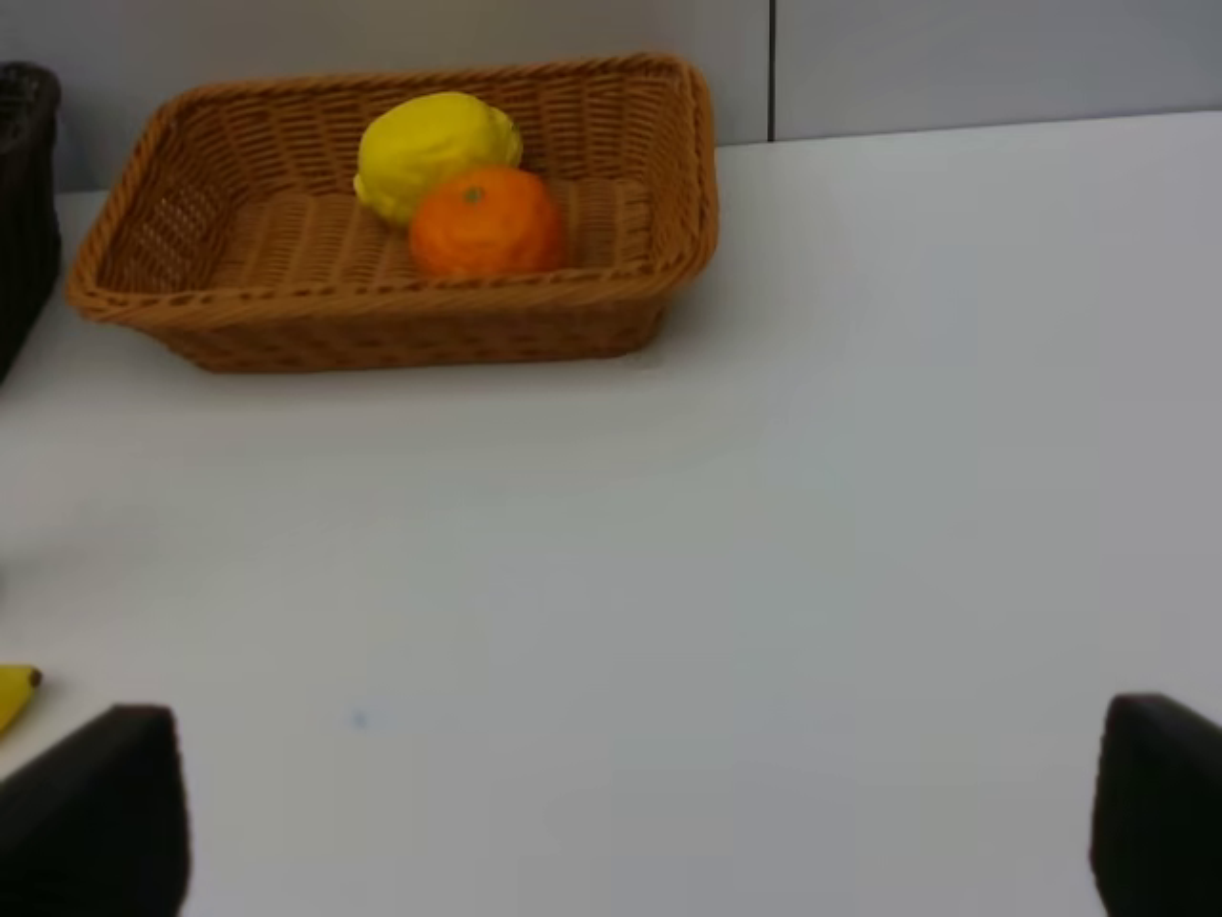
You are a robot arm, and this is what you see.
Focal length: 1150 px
**Question:** How long do you think the tan basket is? Report lengths in inches.
**Answer:** About 11.8 inches

**Question:** Estimate depth: the tan basket. Report lengths in inches.
**Answer:** About 20.1 inches

